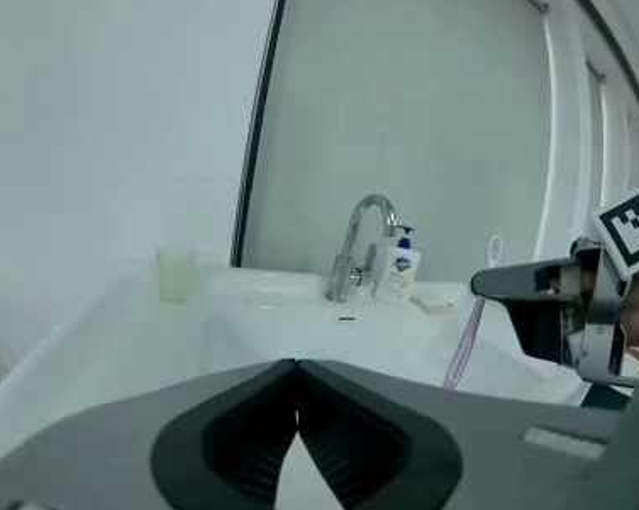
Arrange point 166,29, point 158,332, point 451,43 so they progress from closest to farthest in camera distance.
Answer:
point 158,332, point 166,29, point 451,43

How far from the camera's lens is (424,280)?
95.1 centimetres

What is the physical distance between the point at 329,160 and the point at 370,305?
43.8 cm

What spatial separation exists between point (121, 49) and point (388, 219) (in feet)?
2.305

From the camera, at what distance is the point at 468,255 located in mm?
1007

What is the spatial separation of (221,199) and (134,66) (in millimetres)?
372

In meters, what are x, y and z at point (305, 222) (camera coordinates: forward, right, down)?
(0.758, -0.040, -0.096)

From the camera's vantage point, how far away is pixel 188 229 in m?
0.517

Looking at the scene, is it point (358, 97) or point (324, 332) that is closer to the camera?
point (324, 332)

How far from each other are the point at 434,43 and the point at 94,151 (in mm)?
1174

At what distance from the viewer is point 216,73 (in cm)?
45.8

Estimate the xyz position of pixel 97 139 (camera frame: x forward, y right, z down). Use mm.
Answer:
(409, -483, -250)

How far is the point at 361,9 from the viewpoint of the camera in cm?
66.1

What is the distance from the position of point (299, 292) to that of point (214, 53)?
592 millimetres

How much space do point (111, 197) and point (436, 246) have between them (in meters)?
1.029

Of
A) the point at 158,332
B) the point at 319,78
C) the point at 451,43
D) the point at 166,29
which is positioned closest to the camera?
the point at 158,332

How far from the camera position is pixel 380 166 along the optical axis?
0.798 m

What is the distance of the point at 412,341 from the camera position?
63.7 cm

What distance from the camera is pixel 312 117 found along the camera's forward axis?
27.47 inches

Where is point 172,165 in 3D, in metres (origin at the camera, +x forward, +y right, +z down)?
(0.476, -0.315, -0.192)

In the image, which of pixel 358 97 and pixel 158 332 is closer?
pixel 158 332

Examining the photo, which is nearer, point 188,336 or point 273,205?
point 188,336

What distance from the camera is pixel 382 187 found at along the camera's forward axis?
815mm
